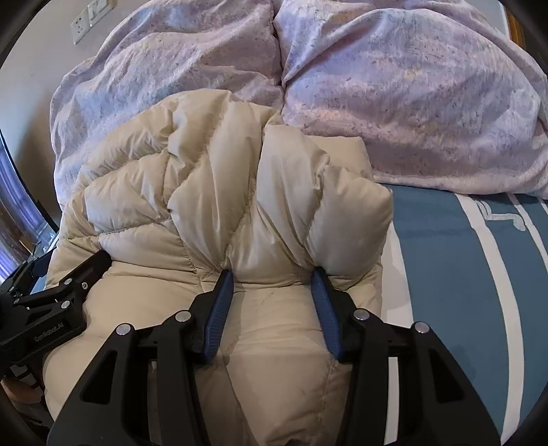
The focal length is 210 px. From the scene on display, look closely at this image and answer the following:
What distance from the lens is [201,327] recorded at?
0.070m

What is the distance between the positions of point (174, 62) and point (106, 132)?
0.587 feet

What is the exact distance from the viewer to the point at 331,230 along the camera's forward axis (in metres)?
0.089

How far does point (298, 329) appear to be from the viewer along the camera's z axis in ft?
0.276

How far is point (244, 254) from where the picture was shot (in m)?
0.105

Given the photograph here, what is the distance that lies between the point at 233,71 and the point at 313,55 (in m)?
0.097

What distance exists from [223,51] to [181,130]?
17.7 centimetres

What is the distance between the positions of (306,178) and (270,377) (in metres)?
0.082

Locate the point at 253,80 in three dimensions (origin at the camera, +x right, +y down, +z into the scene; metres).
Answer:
(-0.024, -0.179, 0.223)

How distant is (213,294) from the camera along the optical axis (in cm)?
9.0

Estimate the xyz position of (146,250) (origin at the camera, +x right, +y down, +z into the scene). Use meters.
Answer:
(-0.076, 0.017, 0.110)

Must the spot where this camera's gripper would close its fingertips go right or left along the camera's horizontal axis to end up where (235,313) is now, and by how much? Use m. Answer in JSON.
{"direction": "left", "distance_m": 0.020}

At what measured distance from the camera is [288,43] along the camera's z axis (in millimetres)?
191

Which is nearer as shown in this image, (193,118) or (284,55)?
(193,118)

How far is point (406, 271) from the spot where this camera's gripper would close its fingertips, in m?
0.110

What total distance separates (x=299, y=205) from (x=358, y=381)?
0.233ft

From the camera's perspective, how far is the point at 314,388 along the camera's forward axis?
6.3 cm

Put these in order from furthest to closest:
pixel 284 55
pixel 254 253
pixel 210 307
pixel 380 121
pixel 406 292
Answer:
pixel 284 55, pixel 380 121, pixel 406 292, pixel 254 253, pixel 210 307

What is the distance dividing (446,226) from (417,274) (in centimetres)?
7.4

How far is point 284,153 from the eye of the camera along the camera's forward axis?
0.090 metres

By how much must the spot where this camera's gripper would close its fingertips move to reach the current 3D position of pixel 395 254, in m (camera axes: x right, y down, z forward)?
(0.105, -0.009, 0.030)

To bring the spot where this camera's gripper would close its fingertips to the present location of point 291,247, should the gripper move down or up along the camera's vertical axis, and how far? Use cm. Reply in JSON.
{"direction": "up", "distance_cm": 2.4}

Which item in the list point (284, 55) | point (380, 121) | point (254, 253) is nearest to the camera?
point (254, 253)

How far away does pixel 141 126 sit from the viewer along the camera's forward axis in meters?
0.109

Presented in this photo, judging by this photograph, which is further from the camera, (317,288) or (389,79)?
(389,79)

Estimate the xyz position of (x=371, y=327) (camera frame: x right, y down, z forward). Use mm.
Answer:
(36, 39, 65)

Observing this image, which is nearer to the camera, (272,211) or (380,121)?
(272,211)
